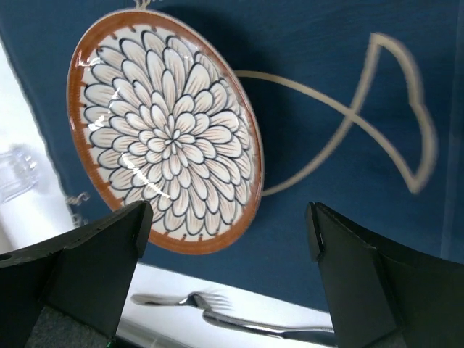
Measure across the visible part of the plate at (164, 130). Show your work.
Real size: about 19.7 cm
Edge pixels: (101, 19), (229, 244)
Size in pixels = sqrt((229 - 101)^2 + (244 - 19)^2) = 259 px
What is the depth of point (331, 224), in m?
0.12
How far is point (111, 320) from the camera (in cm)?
11.1
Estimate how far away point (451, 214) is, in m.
0.18
